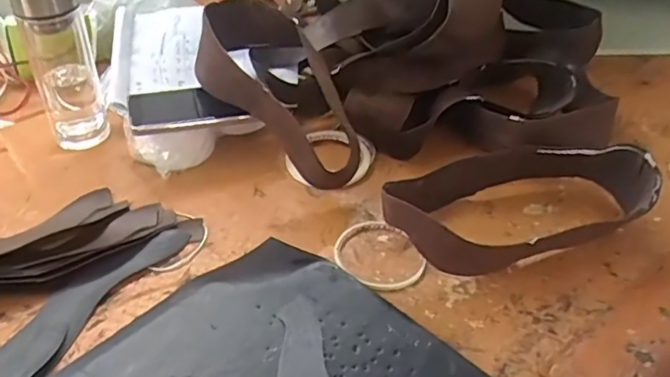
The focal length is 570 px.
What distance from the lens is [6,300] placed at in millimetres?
473

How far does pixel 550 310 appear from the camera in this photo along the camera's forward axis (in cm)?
51.4

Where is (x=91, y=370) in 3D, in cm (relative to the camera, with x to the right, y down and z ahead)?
(-18.6, 13.9, 41.2)

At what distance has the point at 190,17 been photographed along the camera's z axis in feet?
2.348

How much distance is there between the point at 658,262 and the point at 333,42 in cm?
42.2

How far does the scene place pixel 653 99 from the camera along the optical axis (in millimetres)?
799

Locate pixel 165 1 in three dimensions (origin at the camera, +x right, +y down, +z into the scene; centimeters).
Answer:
(-23.1, -25.4, 75.7)

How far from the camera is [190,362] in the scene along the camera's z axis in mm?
422

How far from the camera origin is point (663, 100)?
0.800 metres

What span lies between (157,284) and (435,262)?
252mm

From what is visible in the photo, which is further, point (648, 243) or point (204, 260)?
point (648, 243)

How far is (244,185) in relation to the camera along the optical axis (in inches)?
24.70

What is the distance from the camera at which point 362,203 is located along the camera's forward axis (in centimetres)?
60.6

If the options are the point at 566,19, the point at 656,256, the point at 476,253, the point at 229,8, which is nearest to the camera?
the point at 476,253

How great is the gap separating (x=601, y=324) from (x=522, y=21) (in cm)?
54.8

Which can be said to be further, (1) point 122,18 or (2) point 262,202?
(1) point 122,18

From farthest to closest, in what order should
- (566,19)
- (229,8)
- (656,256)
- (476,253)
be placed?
1. (566,19)
2. (229,8)
3. (656,256)
4. (476,253)

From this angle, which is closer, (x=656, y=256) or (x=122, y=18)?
(x=656, y=256)

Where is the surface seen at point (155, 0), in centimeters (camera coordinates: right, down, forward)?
(-24.3, -25.4, 75.2)

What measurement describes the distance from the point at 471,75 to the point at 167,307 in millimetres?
478

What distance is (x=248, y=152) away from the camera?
65.9 centimetres

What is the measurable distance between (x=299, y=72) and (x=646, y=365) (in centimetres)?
46.8

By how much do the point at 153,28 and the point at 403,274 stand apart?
1.446 ft
